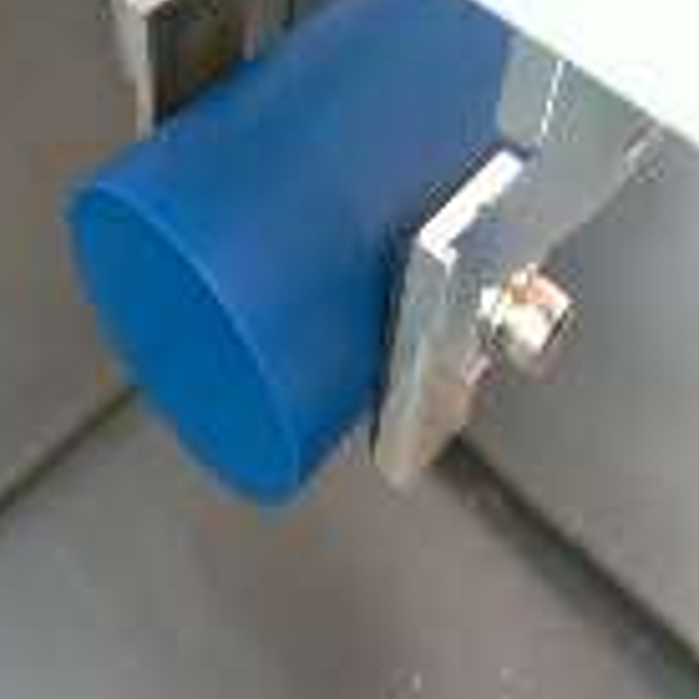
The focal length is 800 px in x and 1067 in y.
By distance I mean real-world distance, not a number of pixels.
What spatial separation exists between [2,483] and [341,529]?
101 mm

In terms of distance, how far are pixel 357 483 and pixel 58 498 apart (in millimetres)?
91

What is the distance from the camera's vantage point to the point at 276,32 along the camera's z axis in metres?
0.28

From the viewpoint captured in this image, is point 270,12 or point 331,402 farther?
point 270,12

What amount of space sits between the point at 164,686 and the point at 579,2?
6.72 inches

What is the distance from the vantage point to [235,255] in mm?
117

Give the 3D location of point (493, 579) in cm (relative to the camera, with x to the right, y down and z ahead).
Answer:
(4.2, 5.1, 23.5)

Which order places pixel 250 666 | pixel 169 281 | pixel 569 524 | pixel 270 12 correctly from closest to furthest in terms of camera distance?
pixel 169 281 < pixel 250 666 < pixel 569 524 < pixel 270 12

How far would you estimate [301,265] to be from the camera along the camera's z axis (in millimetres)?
121

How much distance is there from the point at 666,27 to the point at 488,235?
4.4 centimetres

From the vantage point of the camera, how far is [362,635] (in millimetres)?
220

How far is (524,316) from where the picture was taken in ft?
0.38

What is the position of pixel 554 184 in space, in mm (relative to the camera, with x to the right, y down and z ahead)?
(26, -16, 108)

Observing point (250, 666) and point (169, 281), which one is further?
point (250, 666)

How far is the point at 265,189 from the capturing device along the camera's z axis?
124 millimetres

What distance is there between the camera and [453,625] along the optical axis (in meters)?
0.23

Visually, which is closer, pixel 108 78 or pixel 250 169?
pixel 250 169

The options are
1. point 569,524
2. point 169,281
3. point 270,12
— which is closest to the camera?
point 169,281

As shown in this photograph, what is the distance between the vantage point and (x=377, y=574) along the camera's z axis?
231 millimetres

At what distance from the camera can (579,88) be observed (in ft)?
0.33

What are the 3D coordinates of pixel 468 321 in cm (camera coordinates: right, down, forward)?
(1.7, -0.3, 11.9)

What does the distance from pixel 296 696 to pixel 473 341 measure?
0.380 feet

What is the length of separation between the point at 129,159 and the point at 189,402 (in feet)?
0.10
